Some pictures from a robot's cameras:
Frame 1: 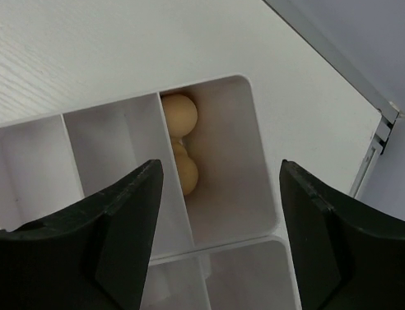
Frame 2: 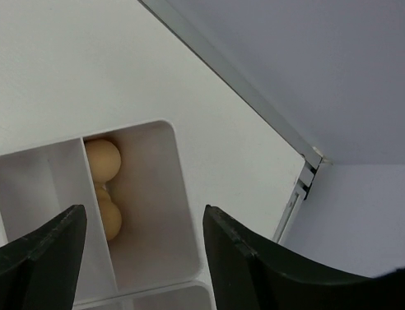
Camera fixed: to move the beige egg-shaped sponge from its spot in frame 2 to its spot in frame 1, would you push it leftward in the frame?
no
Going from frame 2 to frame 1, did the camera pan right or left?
left
